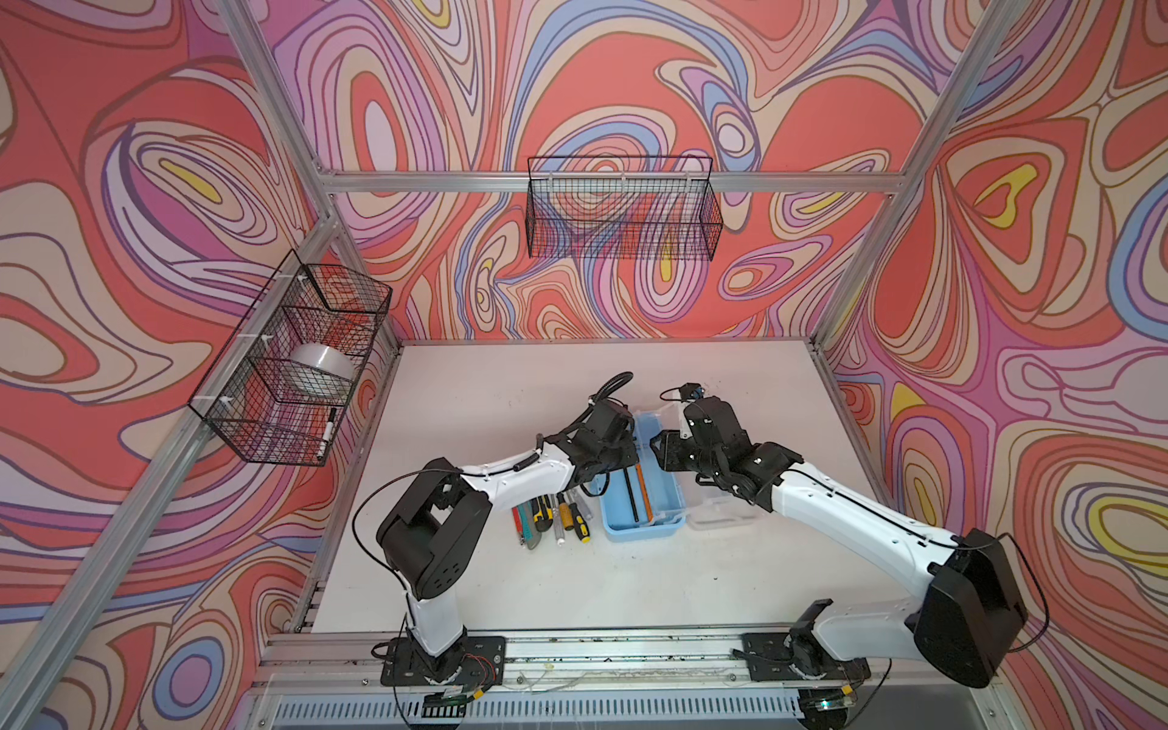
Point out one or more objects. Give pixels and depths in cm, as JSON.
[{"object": "clear tool box lid", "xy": [715, 506], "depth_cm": 81.5}, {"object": "grey tape roll", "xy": [327, 368], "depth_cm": 73.2}, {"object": "yellow black utility knife", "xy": [543, 520], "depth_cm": 88.9}, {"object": "teal utility knife", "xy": [531, 532], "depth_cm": 87.8}, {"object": "aluminium front rail", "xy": [629, 679], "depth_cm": 73.7}, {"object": "clear handle screwdriver", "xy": [581, 504], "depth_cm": 91.8}]
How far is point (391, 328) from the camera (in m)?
1.219
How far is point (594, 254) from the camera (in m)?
1.093
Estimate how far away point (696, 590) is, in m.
0.827
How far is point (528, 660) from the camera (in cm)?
75.6
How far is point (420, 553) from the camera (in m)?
0.471
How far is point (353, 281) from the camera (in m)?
0.858
